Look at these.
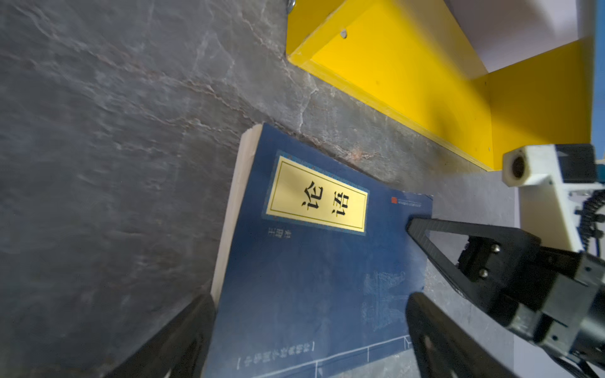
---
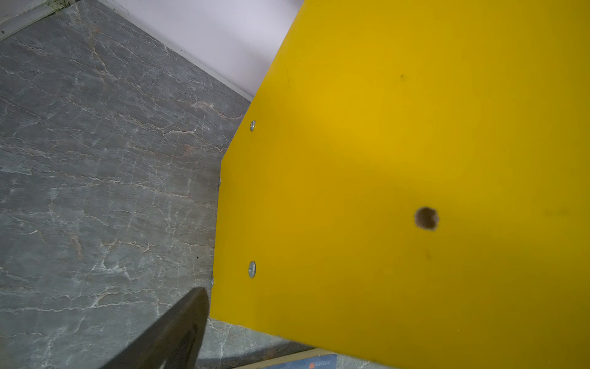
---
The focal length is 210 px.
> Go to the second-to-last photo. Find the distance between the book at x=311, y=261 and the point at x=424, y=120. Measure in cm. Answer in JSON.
{"result_cm": 21.9}
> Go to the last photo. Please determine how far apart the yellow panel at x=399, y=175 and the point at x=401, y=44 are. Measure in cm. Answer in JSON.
{"result_cm": 4.5}
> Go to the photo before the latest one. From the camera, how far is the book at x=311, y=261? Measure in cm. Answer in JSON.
{"result_cm": 13.1}
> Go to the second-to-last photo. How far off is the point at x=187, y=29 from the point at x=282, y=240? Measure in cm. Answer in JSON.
{"result_cm": 11.7}
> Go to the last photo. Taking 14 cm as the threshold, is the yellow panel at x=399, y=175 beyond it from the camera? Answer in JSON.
{"result": false}
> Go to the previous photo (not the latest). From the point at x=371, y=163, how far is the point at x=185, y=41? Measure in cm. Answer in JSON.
{"result_cm": 16.3}
